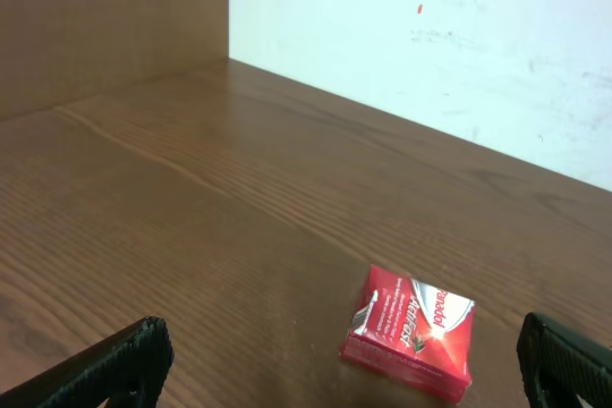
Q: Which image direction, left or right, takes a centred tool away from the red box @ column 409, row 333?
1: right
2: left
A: 2
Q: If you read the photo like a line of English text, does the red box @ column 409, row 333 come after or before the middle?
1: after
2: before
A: 1
